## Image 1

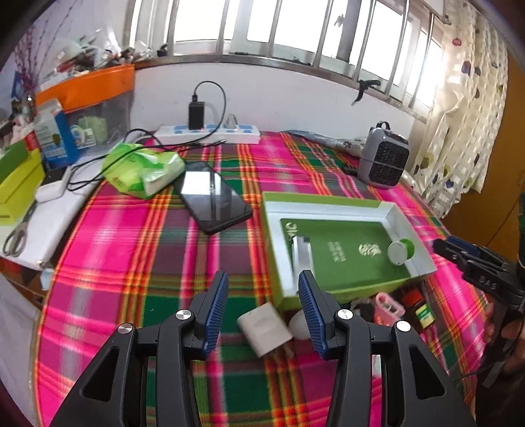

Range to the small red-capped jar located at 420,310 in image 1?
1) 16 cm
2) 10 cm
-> 1)
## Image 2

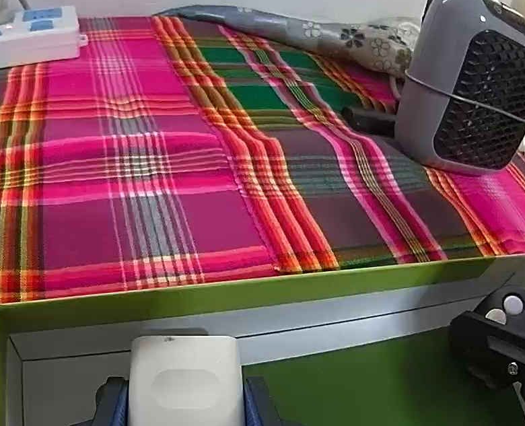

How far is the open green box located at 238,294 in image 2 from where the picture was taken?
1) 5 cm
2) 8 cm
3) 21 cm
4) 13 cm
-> 4)
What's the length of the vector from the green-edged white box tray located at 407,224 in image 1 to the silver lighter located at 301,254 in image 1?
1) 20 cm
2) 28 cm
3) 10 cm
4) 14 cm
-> 1)
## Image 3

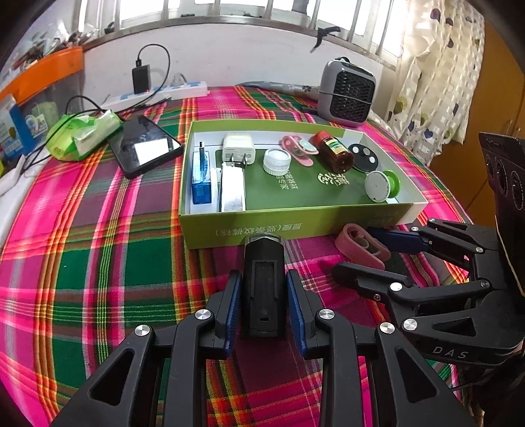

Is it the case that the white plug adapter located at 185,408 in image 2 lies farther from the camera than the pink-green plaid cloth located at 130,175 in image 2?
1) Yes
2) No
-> 2)
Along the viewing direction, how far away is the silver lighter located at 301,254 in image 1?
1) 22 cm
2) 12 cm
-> 1)
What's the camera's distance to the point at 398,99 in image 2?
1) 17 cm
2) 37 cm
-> 2)
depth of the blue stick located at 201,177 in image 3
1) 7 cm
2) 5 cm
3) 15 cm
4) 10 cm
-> 3)
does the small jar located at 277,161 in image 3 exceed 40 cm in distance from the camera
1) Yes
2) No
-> 2)
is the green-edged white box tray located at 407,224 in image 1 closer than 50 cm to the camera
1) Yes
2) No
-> 1)
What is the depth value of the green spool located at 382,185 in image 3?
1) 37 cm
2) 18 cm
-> 2)
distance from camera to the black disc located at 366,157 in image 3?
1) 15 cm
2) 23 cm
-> 2)
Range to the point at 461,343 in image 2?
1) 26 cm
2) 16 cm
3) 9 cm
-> 2)
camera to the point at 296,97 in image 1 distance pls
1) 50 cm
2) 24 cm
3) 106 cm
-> 1)
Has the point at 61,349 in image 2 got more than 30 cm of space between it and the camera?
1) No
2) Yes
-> 1)
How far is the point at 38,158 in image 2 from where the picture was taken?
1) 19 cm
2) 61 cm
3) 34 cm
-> 1)
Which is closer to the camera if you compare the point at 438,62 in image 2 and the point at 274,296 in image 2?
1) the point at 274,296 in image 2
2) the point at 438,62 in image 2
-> 1)
